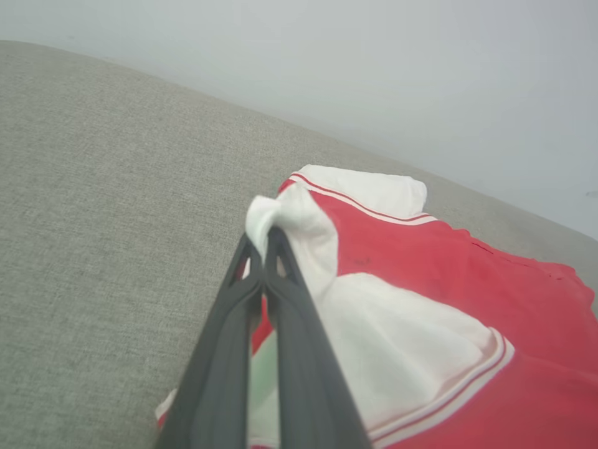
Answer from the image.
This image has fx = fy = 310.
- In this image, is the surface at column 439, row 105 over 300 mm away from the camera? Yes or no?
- yes
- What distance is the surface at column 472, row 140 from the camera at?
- 62 cm
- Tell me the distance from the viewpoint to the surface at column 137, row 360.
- 16 cm
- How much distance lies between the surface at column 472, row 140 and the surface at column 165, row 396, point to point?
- 67 cm
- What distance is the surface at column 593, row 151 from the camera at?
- 63 cm
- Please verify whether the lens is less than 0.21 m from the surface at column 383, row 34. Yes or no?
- no
